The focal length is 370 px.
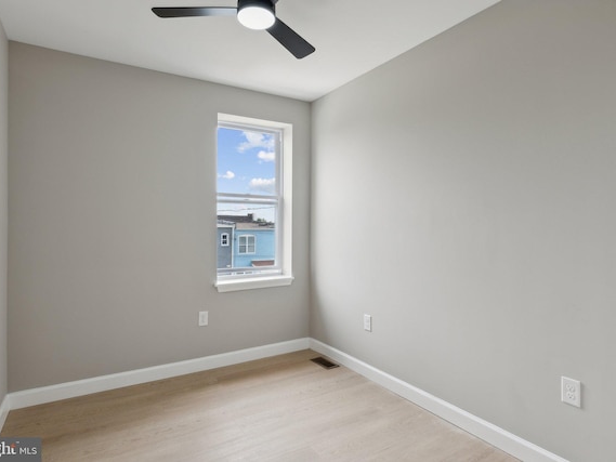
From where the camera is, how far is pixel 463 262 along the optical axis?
2.28 m

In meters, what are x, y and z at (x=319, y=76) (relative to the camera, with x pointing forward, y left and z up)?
(3.08, -0.10, 1.28)

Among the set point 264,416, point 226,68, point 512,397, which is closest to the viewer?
point 512,397

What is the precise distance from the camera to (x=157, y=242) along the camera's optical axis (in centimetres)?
302

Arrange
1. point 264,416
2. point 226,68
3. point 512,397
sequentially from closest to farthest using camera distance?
point 512,397 → point 264,416 → point 226,68

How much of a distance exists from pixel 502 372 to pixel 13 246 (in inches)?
125

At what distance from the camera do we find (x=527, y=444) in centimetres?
193

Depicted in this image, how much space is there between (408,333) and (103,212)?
242 cm

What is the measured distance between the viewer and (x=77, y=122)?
8.94 ft

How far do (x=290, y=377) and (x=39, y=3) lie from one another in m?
2.95

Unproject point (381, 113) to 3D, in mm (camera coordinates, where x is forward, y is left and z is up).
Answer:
(2897, -573, 917)

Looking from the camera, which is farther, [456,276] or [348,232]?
[348,232]

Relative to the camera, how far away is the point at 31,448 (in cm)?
200

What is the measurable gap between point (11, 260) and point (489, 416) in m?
3.18

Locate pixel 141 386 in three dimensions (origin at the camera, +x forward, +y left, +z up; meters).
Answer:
(2.89, 1.28, -1.20)

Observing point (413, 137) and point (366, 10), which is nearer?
point (366, 10)

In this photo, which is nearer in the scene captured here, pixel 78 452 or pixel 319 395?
pixel 78 452

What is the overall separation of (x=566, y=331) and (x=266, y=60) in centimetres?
255

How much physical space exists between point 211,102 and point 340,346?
2.43 meters

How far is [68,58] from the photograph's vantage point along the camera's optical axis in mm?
2689

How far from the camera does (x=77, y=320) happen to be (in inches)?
108

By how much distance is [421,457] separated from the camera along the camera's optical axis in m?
1.99

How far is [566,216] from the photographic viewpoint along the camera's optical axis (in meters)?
1.79
